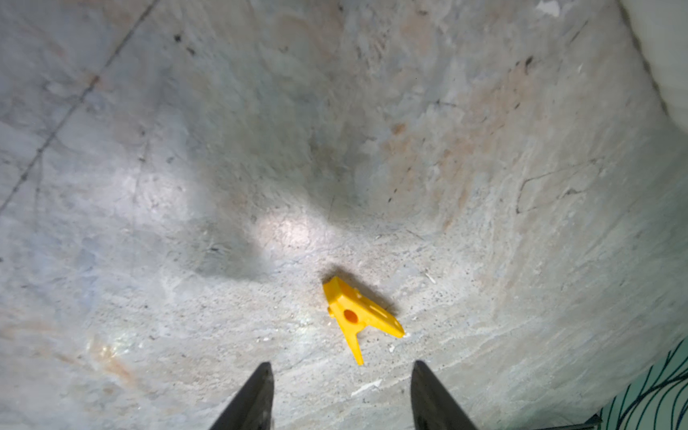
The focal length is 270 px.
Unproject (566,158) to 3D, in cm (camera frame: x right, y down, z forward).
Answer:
(11.5, -2.7, 14.1)

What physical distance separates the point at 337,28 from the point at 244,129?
0.135 ft

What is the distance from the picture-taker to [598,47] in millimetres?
115

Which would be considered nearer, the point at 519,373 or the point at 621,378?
the point at 519,373

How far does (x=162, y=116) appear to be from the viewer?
80mm

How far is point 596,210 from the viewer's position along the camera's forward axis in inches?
6.74

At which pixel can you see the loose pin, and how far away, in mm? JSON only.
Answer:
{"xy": [357, 318], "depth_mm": 133}

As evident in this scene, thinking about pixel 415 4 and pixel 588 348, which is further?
pixel 588 348

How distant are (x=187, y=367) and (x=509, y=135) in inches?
7.12

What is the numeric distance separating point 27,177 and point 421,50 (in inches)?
4.97

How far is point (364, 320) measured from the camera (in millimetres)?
134

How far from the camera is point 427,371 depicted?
88 millimetres

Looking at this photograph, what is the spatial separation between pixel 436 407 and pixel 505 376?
240 mm

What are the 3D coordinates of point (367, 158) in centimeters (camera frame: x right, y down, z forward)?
(0.9, -2.0, 10.7)

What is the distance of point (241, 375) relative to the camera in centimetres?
14.2

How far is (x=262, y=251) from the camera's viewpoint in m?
0.112

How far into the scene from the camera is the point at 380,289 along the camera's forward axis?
14.4cm

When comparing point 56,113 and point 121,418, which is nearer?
point 56,113
